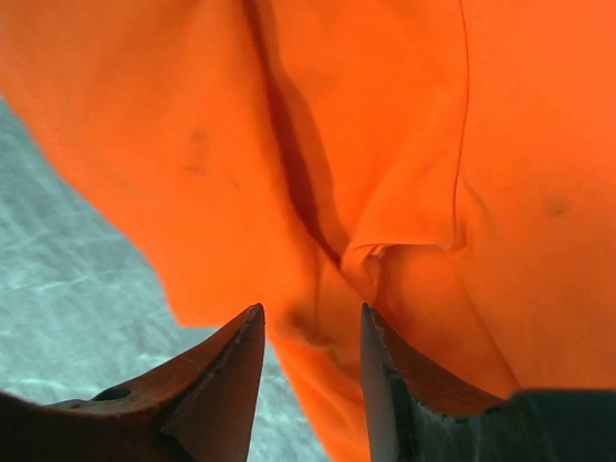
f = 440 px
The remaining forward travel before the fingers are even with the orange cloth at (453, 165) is 3.9 centimetres.
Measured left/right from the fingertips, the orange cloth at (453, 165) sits 4.8 centimetres right.
